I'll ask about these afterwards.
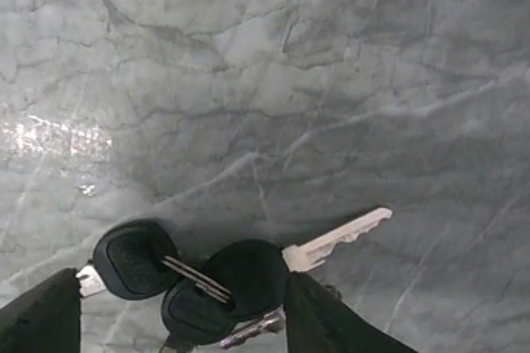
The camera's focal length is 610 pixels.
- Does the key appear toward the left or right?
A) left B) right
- A) left
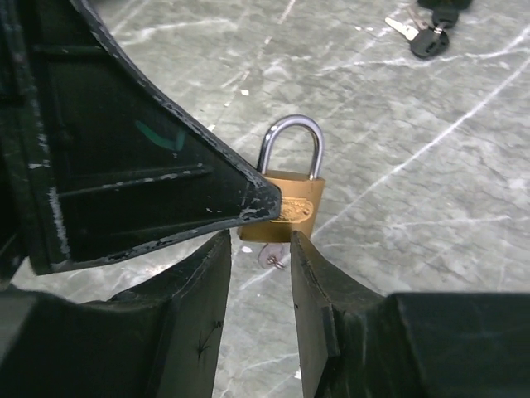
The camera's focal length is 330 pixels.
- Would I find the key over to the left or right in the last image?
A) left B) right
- B) right
